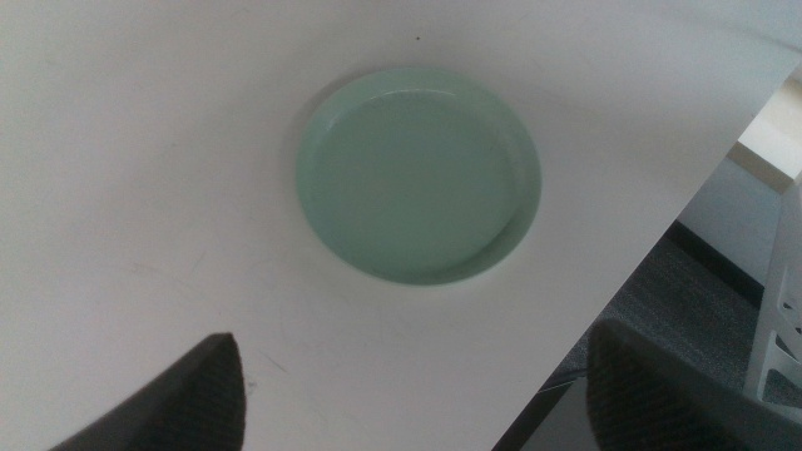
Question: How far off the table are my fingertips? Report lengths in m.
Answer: 0.267 metres.

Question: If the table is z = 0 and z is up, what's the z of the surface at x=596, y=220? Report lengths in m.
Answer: 0.000 metres.

